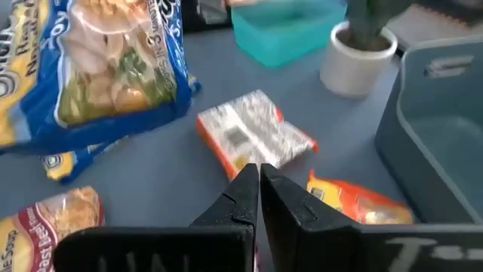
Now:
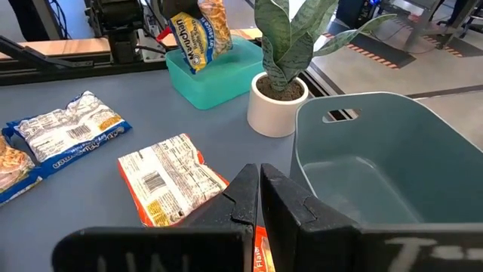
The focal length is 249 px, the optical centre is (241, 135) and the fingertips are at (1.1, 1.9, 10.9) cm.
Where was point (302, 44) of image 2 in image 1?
out of view
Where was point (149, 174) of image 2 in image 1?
[231, 129]
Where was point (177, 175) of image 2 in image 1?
[260, 131]
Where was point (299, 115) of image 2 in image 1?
[405, 63]
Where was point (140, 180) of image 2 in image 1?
[223, 136]
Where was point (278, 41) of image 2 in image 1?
out of view
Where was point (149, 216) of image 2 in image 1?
[236, 171]
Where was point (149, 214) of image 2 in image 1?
[236, 168]
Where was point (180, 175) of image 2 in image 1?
[263, 131]
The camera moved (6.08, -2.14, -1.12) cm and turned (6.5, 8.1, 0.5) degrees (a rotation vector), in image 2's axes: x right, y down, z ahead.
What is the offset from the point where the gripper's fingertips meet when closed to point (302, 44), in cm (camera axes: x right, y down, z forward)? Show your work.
Same point in image 1: out of view, so can't triangulate
Depth: about 30.4 cm
Right of the camera = (x - centre x) * depth / focal length = (302 - 241) * 30.4 / 249 = 7.4 cm
Down from the camera = (y - centre y) * depth / focal length = (44 - 135) * 30.4 / 249 = -11.1 cm
From the fingertips = (right, down, depth) - fingertips = (7.4, -11.1, 30.4) - (1.1, 1.9, 10.9) = (6.3, -13.0, 19.5) cm
Between the fingers? no
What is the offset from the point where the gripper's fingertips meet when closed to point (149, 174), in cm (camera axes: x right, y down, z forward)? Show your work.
Same point in image 1: (231, 129)
Lens distortion: small
Corrected for the turn = (231, 129) rotated by (-6.5, -8.1, -0.5) degrees = (195, 158)
Parallax in x = 195 - 149 = 46 px
Pixels from centre = 195 - 241 = -46 px
Depth = (focal length * move right - pixels from centre * move ahead) / parallax = (249 * 6.08 - (-46) * (-1.12)) / 46 = (1513.92 - 51.52) / 46 = 1462.4 / 46 = 31.8 cm
Right of the camera = (x - centre x) * depth / focal length = (149 - 241) * 31.8 / 249 = -11.7 cm
Down from the camera = (y - centre y) * depth / focal length = (174 - 135) * 31.8 / 249 = 5.0 cm
From the fingertips = (right, down, depth) - fingertips = (-11.7, 5.0, 31.8) - (1.1, 1.9, 10.9) = (-12.8, 3.1, 20.9) cm
Between the fingers? no
